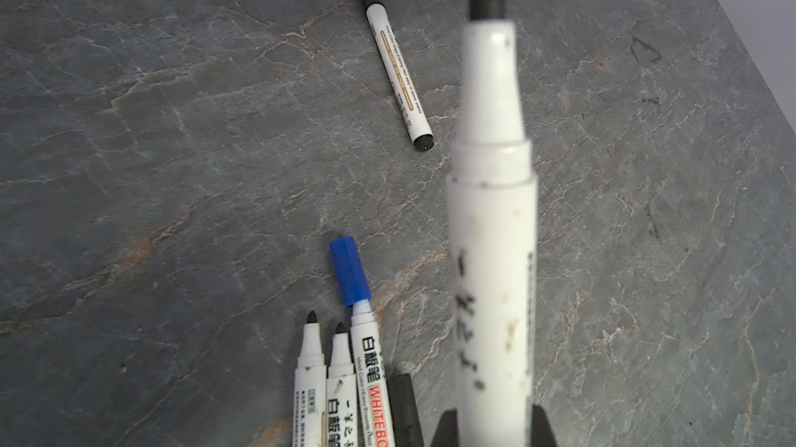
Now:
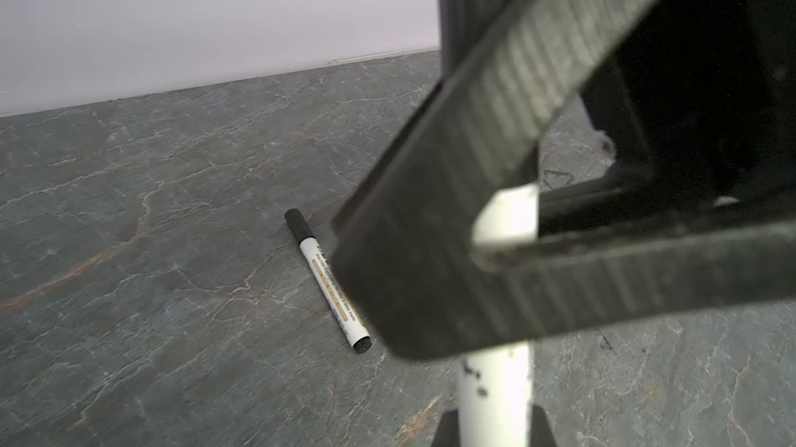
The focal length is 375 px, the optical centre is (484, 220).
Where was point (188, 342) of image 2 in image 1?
[233, 70]
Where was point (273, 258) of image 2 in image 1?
[334, 15]
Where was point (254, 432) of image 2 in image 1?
[302, 189]
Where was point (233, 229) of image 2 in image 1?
out of view
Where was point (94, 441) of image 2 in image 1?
[127, 136]
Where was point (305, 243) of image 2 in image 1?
[373, 9]
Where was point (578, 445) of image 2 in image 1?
[610, 309]
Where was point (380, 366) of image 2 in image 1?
[437, 172]
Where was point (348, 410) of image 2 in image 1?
[399, 202]
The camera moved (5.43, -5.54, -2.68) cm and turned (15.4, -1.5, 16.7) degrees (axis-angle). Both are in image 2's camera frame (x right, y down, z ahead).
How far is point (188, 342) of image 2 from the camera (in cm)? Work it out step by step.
Match in image 1: (233, 70)
Lens distortion: small, but non-square pixels can throw off triangulation
Depth ≈ 25.4 cm
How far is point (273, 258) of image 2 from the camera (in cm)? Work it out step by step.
Match in image 1: (334, 15)
Lens distortion: small, but non-square pixels can throw off triangulation
Depth ≈ 30.8 cm
